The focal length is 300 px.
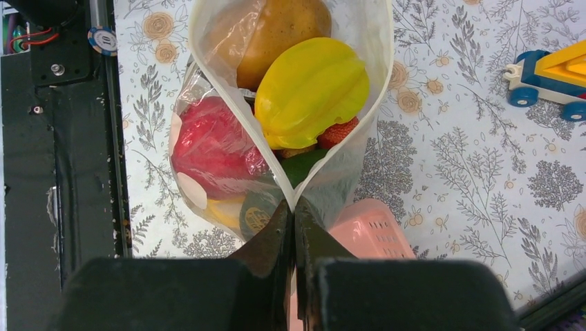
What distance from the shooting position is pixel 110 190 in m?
0.344

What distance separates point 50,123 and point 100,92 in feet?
0.221

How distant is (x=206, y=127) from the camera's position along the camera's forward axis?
0.579 feet

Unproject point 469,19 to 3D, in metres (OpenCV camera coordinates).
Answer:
(0.226, -0.194, 0.384)

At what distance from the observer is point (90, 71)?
36.3 centimetres

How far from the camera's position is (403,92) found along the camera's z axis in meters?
0.366

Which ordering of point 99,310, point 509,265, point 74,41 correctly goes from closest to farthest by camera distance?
point 99,310 → point 509,265 → point 74,41

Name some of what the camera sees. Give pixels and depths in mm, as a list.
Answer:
- brown potato (276,31): 180 mm
- yellow star fruit (311,89): 172 mm

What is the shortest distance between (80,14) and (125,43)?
0.066 metres

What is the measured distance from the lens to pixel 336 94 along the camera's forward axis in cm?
17.9

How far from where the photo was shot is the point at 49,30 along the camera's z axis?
14.39 inches

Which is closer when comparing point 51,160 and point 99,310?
point 99,310

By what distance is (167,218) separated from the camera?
0.339 m

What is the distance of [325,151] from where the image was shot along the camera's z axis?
185 millimetres

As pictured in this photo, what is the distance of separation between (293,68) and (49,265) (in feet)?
1.153

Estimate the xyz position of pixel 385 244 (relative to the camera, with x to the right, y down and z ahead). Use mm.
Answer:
(92, 78, 306)

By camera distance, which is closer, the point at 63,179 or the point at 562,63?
the point at 562,63

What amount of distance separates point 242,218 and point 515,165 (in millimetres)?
342
